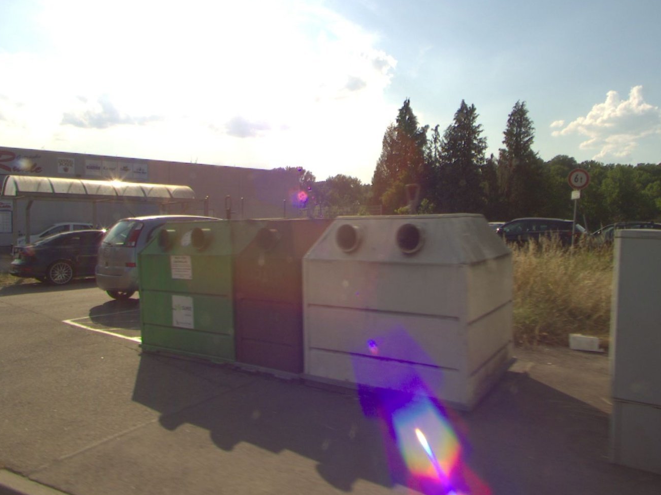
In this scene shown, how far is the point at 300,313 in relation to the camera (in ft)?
14.7

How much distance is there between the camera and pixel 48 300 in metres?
10.0

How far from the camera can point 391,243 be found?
4074mm

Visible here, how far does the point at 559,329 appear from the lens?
641 cm

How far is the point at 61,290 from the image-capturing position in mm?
11672

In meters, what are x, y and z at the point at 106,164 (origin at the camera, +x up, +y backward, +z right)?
(3.94, -24.27, -10.96)

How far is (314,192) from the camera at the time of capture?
5.24 meters

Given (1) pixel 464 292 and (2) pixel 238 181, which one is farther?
(2) pixel 238 181

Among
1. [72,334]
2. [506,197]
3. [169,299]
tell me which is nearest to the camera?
[169,299]

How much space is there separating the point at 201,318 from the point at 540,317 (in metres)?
4.23

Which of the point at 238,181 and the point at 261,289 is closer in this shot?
the point at 261,289

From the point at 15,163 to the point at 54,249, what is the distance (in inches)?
459

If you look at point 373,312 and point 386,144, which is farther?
point 386,144

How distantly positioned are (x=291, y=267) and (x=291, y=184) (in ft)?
89.0

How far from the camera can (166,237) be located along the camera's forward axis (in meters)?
5.58

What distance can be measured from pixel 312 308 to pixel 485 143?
3758 cm

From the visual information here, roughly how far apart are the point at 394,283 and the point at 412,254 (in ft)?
0.89

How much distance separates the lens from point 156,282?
5.56 meters

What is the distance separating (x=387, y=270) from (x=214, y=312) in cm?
204

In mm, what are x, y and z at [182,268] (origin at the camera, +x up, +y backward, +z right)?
(-215, -5318, -1581)

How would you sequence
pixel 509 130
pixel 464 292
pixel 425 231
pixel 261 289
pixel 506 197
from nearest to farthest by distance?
pixel 464 292 < pixel 425 231 < pixel 261 289 < pixel 506 197 < pixel 509 130

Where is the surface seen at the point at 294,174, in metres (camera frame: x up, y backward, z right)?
(4.46, -31.38, -2.28)

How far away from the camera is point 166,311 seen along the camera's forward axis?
217 inches
